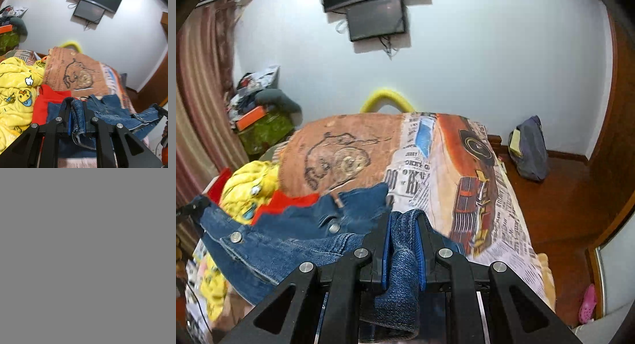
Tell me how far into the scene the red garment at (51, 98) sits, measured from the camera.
Depth: 297 millimetres.
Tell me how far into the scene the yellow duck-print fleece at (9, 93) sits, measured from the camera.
Depth: 212 millimetres.
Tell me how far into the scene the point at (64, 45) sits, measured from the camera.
Depth: 1140 millimetres.
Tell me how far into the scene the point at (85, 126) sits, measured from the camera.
Depth: 72 millimetres.
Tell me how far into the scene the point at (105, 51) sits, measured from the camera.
Depth: 1288 millimetres.
